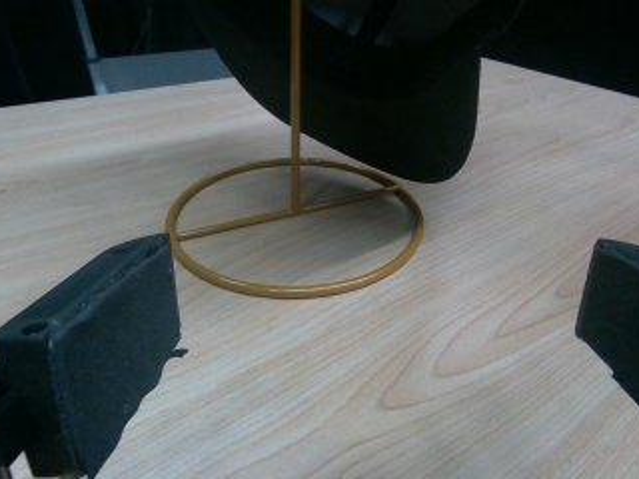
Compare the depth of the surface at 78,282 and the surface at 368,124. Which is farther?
The surface at 368,124

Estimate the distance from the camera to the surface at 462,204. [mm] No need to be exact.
Around 295 mm

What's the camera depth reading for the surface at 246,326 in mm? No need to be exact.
Around 198 mm

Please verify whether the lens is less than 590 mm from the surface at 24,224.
Yes

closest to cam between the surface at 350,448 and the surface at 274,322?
The surface at 350,448

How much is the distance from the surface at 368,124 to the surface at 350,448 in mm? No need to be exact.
Around 153 mm

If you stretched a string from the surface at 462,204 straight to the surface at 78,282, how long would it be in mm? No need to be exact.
Around 264 mm

